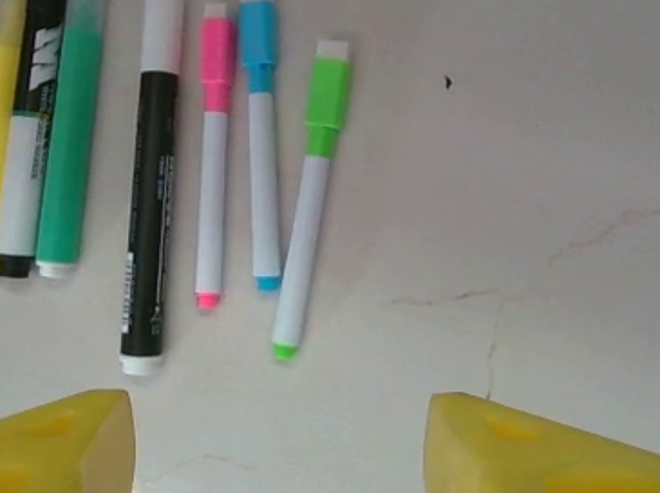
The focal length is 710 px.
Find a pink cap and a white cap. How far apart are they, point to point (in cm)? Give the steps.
Pink cap: at (219, 37), depth ~ 26.5 cm
White cap: at (161, 8), depth ~ 27.3 cm
Offset in the image plane ~ 2.6 cm
Depth offset = 27.3 - 26.5 = 0.8 cm
Distance = sqrt(offset in the image plane**2 + depth offset**2) = sqrt(2.6**2 + 0.8**2) = 2.7 cm
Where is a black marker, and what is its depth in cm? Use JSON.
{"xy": [141, 324], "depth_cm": 25.9}
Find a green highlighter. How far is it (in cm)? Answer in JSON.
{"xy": [78, 85], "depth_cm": 28.0}
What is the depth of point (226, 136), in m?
0.268
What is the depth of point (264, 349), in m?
0.259
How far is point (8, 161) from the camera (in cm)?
28.2
